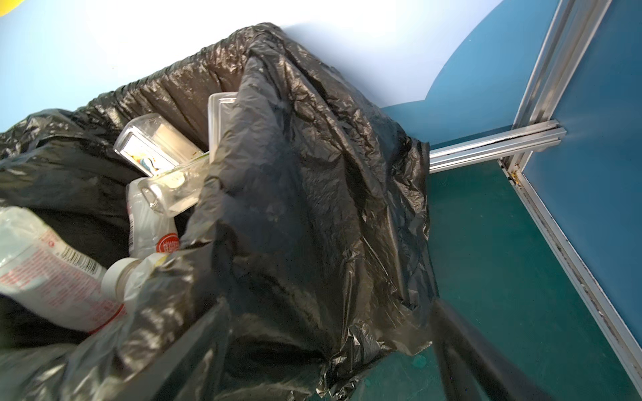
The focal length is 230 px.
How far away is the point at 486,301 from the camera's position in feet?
1.156

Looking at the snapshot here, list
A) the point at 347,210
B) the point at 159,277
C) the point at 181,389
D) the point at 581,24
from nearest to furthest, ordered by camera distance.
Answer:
1. the point at 181,389
2. the point at 159,277
3. the point at 347,210
4. the point at 581,24

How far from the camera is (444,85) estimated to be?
0.363 m

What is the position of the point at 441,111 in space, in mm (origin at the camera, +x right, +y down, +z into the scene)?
(212, -125, 400)

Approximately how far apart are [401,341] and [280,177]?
0.839ft

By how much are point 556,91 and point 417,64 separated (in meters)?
0.221

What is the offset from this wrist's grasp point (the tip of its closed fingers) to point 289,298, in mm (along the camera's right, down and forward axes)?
(-21, 21, 60)

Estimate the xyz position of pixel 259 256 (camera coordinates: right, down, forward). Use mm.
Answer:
(-34, 36, 123)

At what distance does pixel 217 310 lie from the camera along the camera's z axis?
0.087 meters

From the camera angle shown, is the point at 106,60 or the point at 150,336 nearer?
the point at 150,336

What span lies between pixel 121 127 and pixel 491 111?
1.927 feet

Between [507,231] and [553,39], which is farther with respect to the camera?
[507,231]

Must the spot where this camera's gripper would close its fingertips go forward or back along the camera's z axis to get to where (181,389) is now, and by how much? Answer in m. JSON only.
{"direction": "back", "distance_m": 0.025}

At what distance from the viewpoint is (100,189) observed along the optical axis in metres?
0.276

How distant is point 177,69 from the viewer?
0.899ft

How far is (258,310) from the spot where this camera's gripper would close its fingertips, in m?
0.048

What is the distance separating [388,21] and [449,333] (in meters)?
0.331

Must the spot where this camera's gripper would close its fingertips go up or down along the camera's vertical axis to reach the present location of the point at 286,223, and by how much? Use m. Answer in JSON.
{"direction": "up", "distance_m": 0.028}

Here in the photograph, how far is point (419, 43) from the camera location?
12.34 inches

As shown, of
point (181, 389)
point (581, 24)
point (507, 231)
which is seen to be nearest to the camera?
point (181, 389)

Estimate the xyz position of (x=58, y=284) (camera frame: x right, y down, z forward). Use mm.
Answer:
(-245, 86, 210)

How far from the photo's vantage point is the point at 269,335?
140mm

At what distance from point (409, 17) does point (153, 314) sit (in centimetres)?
36.7

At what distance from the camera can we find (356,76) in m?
0.347

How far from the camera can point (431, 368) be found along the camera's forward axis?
1.093 ft

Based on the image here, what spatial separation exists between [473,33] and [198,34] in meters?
0.368

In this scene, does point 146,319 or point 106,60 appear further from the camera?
point 106,60
